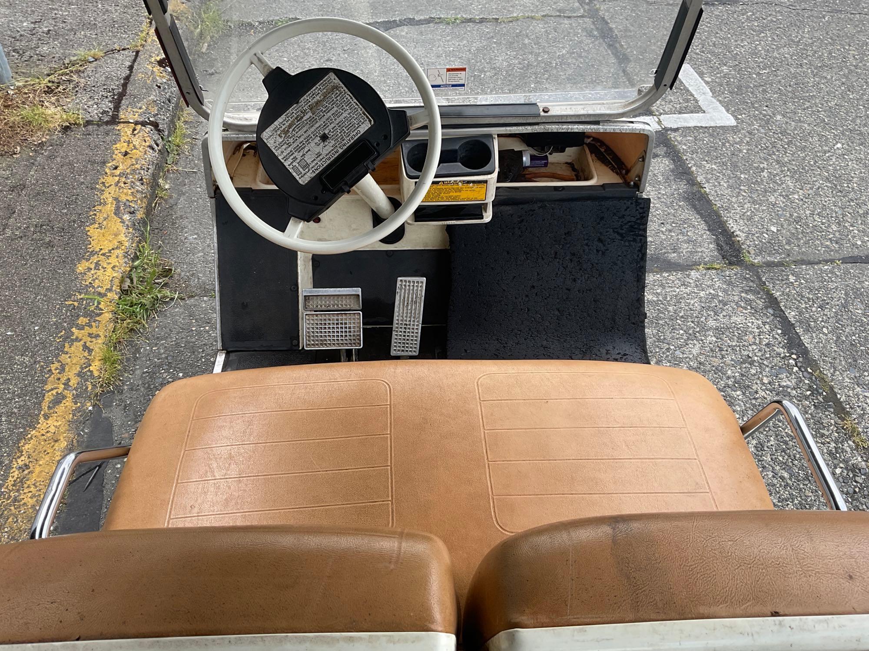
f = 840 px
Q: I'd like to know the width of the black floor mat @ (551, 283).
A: 1.5 ft.
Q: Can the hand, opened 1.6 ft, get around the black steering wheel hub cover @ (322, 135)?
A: Yes.
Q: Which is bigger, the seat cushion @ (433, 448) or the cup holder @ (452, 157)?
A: The seat cushion.
